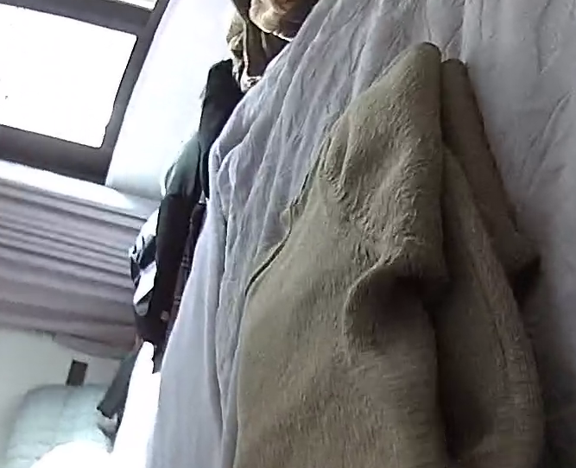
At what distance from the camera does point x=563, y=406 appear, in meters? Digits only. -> 0.116
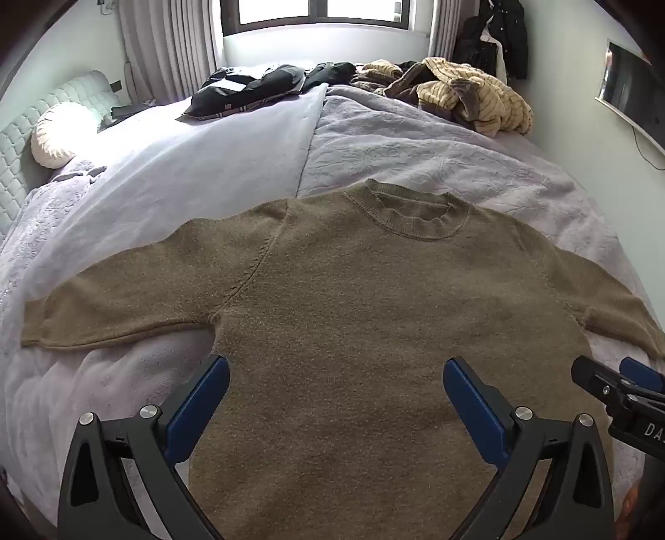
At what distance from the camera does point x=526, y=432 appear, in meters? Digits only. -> 0.049
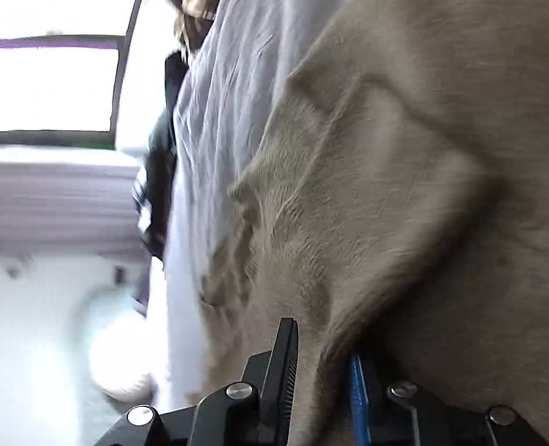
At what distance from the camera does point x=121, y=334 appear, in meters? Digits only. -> 1.439
